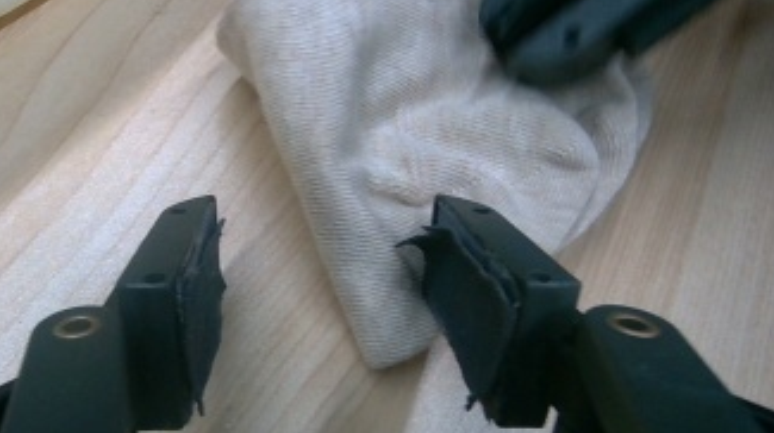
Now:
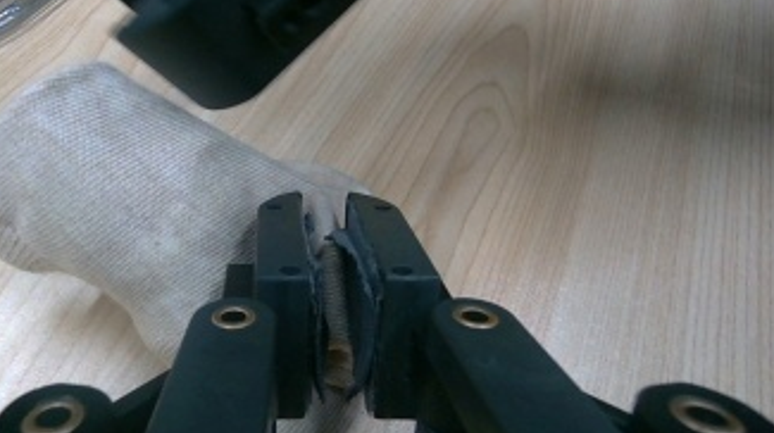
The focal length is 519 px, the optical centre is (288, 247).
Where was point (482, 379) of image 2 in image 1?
on the gripper
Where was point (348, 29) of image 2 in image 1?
out of view
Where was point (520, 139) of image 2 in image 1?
hidden
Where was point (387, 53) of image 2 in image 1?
out of view
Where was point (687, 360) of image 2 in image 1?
out of view
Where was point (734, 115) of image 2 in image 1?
out of view
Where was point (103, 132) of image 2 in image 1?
out of view
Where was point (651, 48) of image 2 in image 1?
out of view
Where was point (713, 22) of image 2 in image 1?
out of view
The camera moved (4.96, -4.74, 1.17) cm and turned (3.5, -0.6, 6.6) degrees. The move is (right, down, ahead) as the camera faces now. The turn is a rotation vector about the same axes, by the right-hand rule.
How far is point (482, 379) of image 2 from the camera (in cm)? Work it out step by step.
In image 1: it moves with the camera, so can't triangulate
Estimated depth ≈ 6.0 cm
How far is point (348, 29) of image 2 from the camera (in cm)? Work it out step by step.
In image 1: out of view, so can't triangulate
Estimated depth ≈ 19.0 cm
